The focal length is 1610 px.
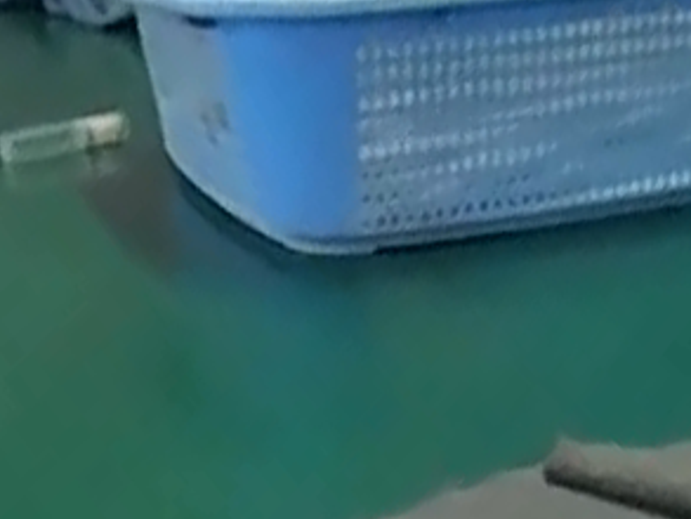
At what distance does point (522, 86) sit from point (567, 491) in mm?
200

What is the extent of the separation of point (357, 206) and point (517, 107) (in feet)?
0.197

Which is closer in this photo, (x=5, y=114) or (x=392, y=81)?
(x=392, y=81)

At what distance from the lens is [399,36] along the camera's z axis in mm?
483

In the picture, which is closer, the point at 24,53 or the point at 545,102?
the point at 545,102

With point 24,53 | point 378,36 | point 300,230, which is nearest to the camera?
point 378,36

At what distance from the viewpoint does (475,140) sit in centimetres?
51.5

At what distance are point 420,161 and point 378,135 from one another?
0.018m

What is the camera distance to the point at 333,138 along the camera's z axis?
505mm

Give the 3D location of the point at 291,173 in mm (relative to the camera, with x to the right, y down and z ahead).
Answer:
(-17, -28, 522)

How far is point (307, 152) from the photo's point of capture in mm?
514

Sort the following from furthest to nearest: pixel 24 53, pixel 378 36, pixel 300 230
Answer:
1. pixel 24 53
2. pixel 300 230
3. pixel 378 36

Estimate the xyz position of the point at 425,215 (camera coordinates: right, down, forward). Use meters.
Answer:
(0.026, -0.014, 0.520)

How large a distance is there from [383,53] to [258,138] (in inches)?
2.34

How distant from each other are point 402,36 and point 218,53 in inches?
2.80

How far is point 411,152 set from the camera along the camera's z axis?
51.0 centimetres

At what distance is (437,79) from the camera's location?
1.646 feet

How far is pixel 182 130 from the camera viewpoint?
0.591m

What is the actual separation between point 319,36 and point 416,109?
0.038m

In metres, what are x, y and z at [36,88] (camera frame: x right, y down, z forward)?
(-0.211, -0.117, 1.124)

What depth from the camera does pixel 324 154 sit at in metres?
0.511

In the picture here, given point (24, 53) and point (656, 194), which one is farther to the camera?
point (24, 53)

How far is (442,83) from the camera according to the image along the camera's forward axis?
502 millimetres
